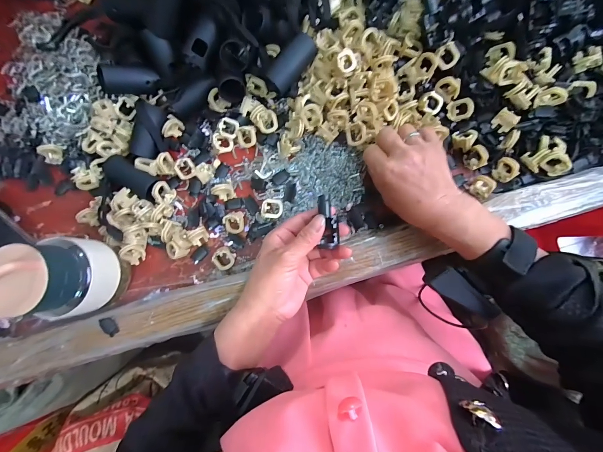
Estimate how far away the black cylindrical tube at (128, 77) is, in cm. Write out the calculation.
Edge pixels: (97, 74), (160, 79)
Actual span ~ 7.4 cm
Span in the image = sqrt((160 - 97)**2 + (79 - 74)**2) = 63 px
Focal length ~ 290 px
Depth = focal length * actual span / span in the image = 290 * 7.4 / 63 = 34.1 cm
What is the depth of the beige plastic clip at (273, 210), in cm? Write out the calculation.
Edge pixels: (260, 209), (283, 209)
Actual span ~ 2.7 cm
Span in the image = 283 - 260 = 23 px
Depth = focal length * actual span / span in the image = 290 * 2.7 / 23 = 34.0 cm
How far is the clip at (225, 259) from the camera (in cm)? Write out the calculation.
Edge pixels: (234, 253), (218, 269)
Actual span ~ 2.7 cm
Span in the image = sqrt((234 - 218)**2 + (269 - 253)**2) = 23 px
Depth = focal length * actual span / span in the image = 290 * 2.7 / 23 = 34.0 cm
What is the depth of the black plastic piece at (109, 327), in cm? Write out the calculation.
Edge pixels: (102, 318), (115, 335)
Actual span ~ 2.4 cm
Span in the image = sqrt((115 - 102)**2 + (335 - 318)**2) = 21 px
Depth = focal length * actual span / span in the image = 290 * 2.4 / 21 = 33.1 cm
